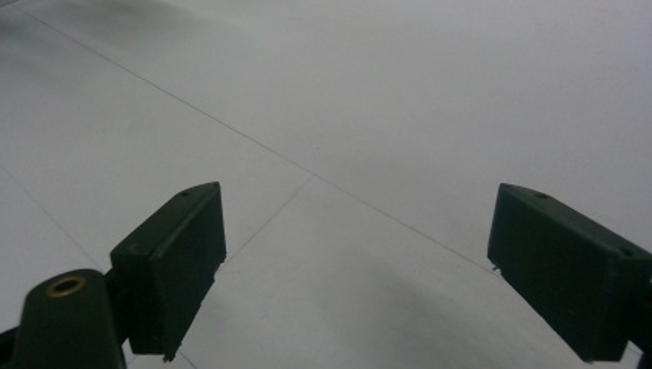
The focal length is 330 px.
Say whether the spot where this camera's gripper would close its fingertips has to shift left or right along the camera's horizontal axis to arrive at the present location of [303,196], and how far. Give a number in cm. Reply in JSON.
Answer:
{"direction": "left", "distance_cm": 1.9}

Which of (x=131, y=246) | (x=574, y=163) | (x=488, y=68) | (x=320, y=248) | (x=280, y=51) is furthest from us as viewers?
(x=280, y=51)

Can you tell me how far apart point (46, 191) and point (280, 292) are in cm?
13.7

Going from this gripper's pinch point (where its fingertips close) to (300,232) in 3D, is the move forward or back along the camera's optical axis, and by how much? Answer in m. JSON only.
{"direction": "forward", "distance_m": 0.037}

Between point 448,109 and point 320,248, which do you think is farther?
point 448,109

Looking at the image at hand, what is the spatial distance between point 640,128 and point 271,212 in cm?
20.3

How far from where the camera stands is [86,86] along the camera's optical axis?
0.23 meters

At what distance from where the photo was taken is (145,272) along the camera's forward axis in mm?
62

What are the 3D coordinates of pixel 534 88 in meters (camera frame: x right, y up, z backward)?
(0.130, 0.060, -0.205)

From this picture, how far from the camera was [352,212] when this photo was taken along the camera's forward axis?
0.508 feet

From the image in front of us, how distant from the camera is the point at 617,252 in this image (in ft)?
0.20

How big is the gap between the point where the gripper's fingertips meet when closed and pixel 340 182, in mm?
55

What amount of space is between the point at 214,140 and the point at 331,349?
12.6cm

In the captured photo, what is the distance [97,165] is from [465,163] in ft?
0.64

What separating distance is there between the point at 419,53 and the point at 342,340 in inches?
7.76

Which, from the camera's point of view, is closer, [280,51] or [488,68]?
[488,68]

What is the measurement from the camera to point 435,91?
0.679ft

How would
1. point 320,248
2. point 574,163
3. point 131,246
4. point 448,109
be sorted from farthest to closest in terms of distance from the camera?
point 448,109, point 574,163, point 320,248, point 131,246

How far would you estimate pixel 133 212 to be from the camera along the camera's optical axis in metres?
0.16

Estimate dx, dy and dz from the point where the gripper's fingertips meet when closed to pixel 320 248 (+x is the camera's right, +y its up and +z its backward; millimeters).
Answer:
(-11, -19, -32)

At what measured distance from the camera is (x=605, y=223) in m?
0.14

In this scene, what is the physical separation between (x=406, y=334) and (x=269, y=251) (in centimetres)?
6.4

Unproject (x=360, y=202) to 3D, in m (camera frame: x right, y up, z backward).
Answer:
(0.017, -0.008, -0.158)

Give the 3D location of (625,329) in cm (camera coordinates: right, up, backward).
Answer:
(5.7, -2.7, -6.3)

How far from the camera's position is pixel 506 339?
4.67 inches

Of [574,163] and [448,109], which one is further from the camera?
[448,109]

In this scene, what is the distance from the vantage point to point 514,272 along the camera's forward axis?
0.284 feet
